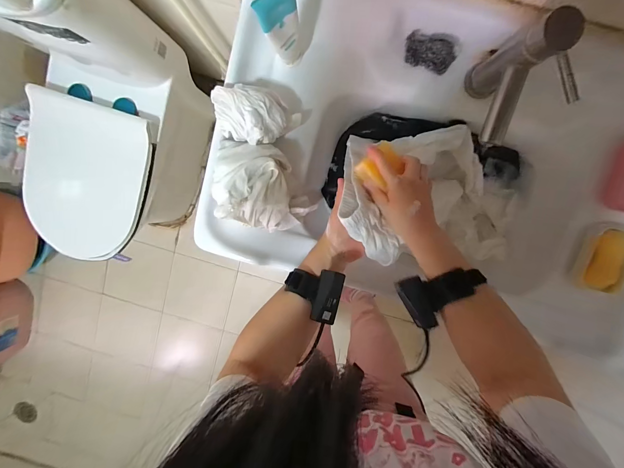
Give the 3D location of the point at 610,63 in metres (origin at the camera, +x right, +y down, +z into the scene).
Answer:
(0.443, -0.254, 0.429)

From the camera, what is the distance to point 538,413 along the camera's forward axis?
27.5 centimetres

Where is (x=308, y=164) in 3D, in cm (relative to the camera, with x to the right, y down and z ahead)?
(-0.6, -12.8, 52.9)

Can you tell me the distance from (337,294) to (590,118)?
50.8 cm

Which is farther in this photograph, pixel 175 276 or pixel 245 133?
pixel 175 276

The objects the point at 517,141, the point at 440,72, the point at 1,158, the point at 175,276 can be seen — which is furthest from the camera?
the point at 175,276

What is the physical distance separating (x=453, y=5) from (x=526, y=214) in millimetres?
387

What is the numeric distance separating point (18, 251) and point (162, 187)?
1.934 feet

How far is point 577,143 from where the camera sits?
49.6cm

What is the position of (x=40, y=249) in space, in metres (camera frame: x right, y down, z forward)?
(-1.069, 0.062, 1.138)

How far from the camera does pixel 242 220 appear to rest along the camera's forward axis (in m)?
0.489

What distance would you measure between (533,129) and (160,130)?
0.890 m

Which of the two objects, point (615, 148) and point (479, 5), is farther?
point (615, 148)

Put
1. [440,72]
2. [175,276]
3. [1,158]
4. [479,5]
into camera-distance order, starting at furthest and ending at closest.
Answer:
[175,276] → [1,158] → [440,72] → [479,5]

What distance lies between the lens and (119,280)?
1339 mm

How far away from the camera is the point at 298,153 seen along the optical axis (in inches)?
20.28

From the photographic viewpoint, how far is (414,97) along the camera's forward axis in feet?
1.642

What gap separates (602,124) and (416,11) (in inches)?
13.90

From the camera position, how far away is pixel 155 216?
120.9cm

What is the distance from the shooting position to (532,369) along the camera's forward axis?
0.330 m

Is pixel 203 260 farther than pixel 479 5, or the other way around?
pixel 203 260

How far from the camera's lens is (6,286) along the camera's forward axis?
1158 millimetres

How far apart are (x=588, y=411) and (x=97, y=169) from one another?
1.449 m
